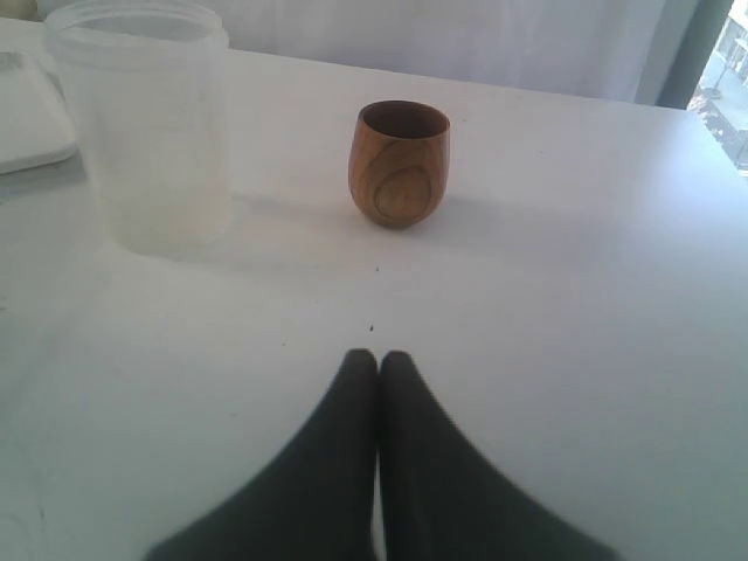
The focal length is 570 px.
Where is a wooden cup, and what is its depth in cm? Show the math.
Position in the image: (397, 161)
Endpoints: (396, 228), (401, 101)
Size in the image = sqrt((401 - 396)^2 + (228 - 101)^2) = 127 px
True size: about 9.5 cm
Depth = focal length * true size / size in the image = 570 * 9.5 / 127 = 42.6 cm
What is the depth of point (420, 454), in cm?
7.8
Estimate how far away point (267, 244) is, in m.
0.41
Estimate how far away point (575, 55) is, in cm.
70.7
